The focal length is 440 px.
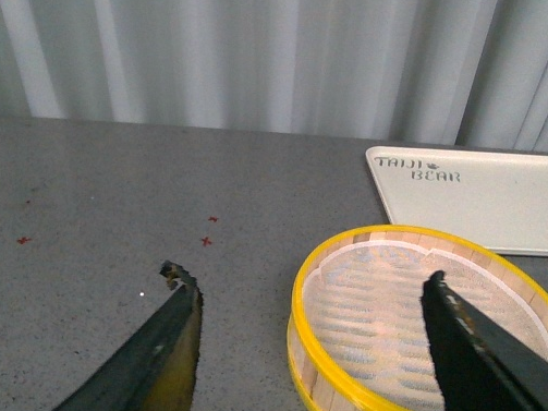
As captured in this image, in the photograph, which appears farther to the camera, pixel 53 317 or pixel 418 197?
pixel 418 197

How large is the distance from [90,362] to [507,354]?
354 mm

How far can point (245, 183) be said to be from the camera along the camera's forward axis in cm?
61.9

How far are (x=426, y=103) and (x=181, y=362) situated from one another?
0.750m

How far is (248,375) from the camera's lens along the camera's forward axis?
0.352 meters

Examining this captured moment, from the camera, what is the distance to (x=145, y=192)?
587 millimetres

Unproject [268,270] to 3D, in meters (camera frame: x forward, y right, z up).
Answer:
(0.461, -0.006, -0.069)

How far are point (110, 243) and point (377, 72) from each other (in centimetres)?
49.4

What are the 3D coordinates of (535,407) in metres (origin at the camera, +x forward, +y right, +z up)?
(0.064, 0.039, -0.030)

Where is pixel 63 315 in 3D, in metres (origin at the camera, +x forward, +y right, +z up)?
(0.394, -0.193, -0.101)

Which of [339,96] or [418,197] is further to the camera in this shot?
[339,96]

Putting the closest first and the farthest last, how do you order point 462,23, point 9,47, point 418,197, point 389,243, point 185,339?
point 185,339
point 389,243
point 418,197
point 462,23
point 9,47

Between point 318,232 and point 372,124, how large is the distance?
0.319 metres

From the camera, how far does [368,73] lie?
720 millimetres

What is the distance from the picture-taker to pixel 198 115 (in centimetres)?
76.7

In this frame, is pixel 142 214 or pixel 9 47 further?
pixel 9 47

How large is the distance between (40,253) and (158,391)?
1.510 ft

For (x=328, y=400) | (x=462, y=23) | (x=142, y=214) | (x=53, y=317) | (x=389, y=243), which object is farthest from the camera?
(x=462, y=23)

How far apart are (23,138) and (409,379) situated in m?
0.693

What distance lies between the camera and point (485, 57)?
0.725 metres

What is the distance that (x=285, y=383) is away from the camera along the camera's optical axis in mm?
349

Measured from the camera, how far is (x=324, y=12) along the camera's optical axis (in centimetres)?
68.4

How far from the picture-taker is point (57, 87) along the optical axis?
29.72 inches
